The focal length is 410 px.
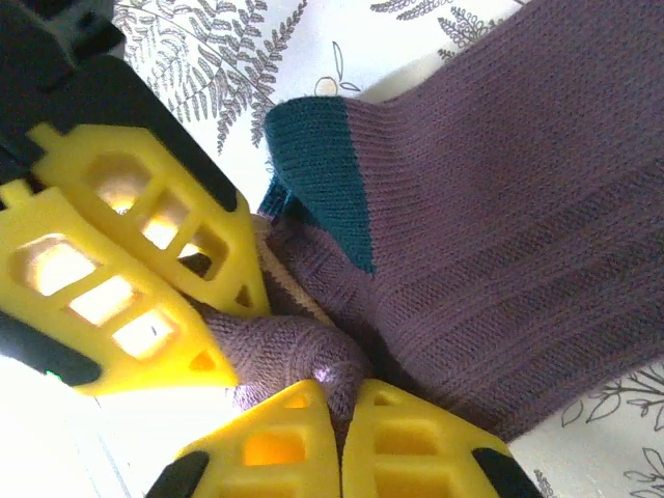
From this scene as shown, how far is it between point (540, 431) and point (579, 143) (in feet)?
0.211

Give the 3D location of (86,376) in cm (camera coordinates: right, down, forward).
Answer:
(-4.6, 2.4, 7.4)

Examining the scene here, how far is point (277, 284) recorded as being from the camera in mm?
111

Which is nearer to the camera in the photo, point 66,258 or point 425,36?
point 66,258

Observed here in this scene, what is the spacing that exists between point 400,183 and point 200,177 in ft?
0.149

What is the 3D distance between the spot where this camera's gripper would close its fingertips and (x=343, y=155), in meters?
0.057

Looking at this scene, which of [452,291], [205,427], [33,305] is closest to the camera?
[33,305]

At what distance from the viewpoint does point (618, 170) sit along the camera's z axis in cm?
7.4

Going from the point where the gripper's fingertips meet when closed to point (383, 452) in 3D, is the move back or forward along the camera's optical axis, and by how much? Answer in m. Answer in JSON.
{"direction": "back", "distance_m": 0.023}

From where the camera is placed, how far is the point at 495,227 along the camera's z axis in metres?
0.087

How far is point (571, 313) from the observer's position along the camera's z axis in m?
0.079

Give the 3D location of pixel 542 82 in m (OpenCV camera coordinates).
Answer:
(0.042, -0.034, 0.081)

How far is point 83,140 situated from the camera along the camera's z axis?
0.233 feet

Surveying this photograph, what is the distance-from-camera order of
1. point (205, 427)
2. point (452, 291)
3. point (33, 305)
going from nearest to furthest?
1. point (33, 305)
2. point (452, 291)
3. point (205, 427)

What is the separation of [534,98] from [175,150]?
74 mm

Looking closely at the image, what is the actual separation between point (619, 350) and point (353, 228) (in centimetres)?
5.9

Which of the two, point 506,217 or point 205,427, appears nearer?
point 506,217

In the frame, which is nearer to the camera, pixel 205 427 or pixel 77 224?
pixel 77 224

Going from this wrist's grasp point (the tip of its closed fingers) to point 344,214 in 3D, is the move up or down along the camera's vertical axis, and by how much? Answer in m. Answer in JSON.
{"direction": "up", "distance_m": 0.044}

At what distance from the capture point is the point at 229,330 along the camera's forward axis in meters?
0.092

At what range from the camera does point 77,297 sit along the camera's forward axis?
72 millimetres

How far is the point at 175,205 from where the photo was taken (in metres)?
0.087

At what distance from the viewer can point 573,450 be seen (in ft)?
0.292

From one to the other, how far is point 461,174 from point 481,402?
0.048 metres

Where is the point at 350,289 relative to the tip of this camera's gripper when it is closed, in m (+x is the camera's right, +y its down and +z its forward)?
(0.003, -0.025, 0.011)

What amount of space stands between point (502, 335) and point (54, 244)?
0.086 meters

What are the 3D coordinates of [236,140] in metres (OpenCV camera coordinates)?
(-0.035, -0.039, 0.145)
